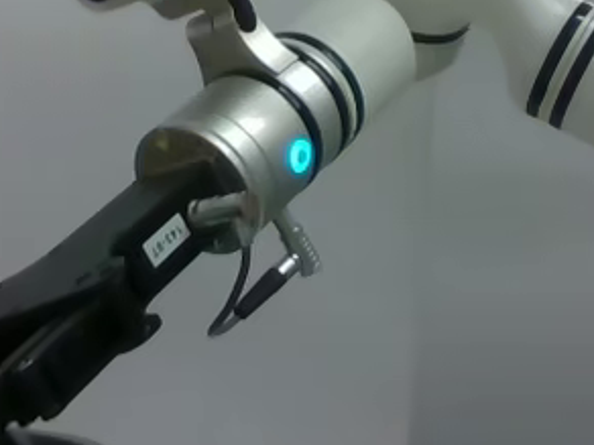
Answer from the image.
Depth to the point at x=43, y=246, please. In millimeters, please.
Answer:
907
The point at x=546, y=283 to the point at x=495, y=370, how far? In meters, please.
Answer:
0.111
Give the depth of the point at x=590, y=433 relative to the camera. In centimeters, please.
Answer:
138.6
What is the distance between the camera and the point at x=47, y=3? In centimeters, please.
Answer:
90.2
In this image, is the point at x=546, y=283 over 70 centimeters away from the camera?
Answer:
yes
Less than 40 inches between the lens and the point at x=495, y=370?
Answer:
no
